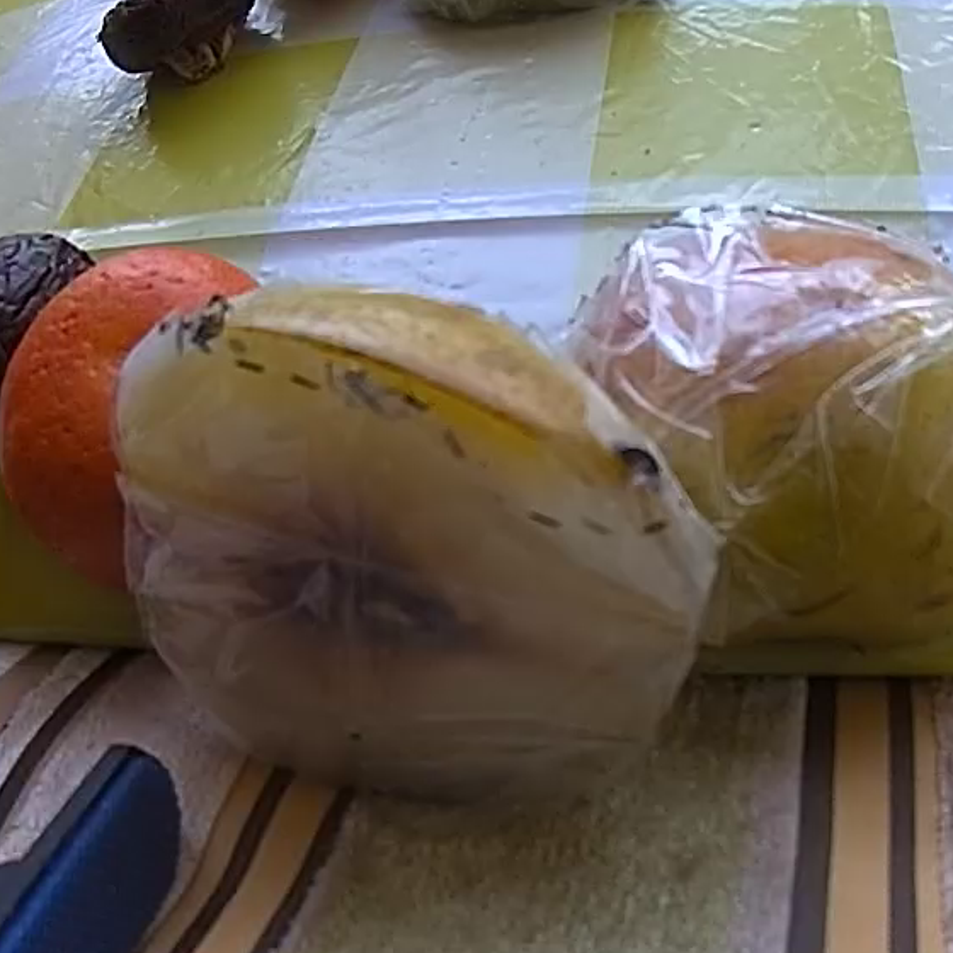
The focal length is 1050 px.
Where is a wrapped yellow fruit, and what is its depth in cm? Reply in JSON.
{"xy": [417, 540], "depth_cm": 9.1}
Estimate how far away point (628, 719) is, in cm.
9.9
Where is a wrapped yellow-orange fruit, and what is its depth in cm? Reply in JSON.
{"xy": [810, 427], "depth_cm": 10.6}
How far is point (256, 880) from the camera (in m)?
0.100
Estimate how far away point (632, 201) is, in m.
0.170
